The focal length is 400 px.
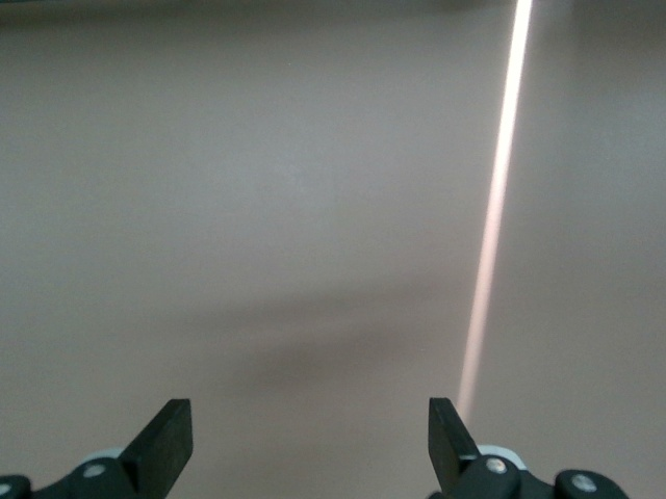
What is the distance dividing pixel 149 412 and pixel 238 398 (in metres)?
0.13

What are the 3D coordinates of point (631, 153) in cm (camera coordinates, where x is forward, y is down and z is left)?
(60.1, -15.2, -44.4)

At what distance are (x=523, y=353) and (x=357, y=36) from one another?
0.53 m

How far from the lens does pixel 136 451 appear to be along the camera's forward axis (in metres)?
0.12

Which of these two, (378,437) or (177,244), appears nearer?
(177,244)

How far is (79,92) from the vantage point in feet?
1.76

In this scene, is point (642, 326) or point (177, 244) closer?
point (177, 244)

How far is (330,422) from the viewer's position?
23.42 inches

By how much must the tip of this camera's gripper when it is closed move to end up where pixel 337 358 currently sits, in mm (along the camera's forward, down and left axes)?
(424, 90, -12)

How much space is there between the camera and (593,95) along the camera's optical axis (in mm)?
590

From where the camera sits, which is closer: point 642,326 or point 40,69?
point 40,69

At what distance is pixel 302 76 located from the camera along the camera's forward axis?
1.826ft

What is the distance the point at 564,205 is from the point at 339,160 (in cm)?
34.3

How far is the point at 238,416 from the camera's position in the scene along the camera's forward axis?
1.915ft

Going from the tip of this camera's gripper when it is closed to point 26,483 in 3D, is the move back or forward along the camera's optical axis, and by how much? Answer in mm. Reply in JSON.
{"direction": "back", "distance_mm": 62}

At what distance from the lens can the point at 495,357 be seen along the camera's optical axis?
1.993ft

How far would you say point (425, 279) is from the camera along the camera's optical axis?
0.59 m

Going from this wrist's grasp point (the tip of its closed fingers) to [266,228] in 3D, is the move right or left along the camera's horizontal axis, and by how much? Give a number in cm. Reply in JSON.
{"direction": "left", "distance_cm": 8.7}

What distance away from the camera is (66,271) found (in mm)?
551

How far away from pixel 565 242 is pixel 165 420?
0.62m

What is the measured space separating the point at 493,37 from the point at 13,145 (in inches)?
26.70

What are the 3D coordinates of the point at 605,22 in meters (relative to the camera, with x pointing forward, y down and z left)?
(0.583, -0.338, -0.392)

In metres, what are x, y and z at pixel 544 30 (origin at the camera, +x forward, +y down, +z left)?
(0.578, -0.323, -0.302)

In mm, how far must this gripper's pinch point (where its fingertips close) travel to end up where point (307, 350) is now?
429

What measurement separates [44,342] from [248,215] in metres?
0.33
